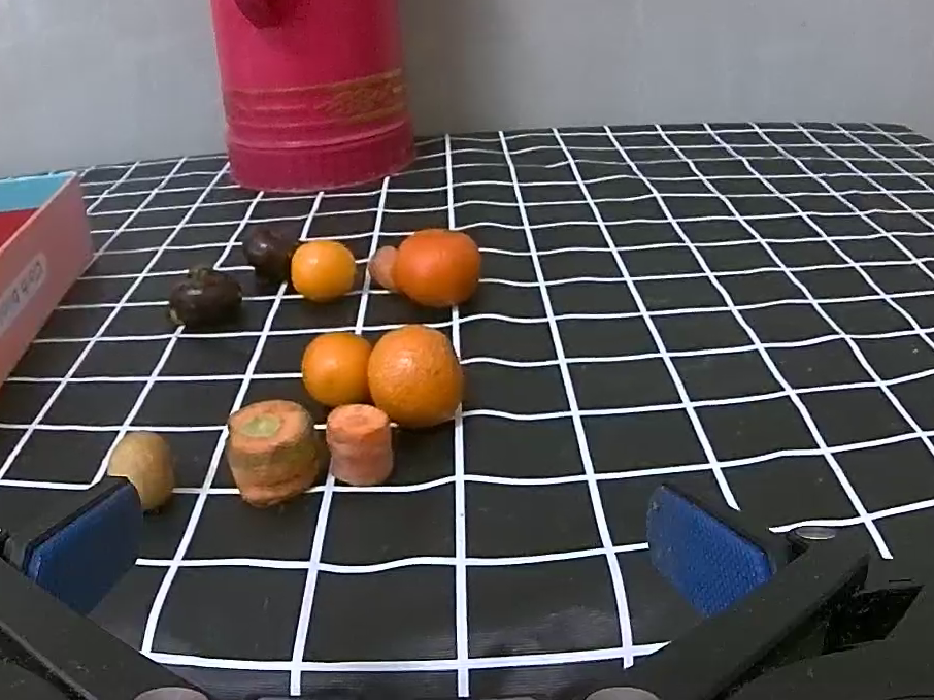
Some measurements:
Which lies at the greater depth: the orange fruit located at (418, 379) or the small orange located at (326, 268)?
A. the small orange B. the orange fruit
A
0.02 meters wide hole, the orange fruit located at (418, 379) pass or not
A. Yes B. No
B
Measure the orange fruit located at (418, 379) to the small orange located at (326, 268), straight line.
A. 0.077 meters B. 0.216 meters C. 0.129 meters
C
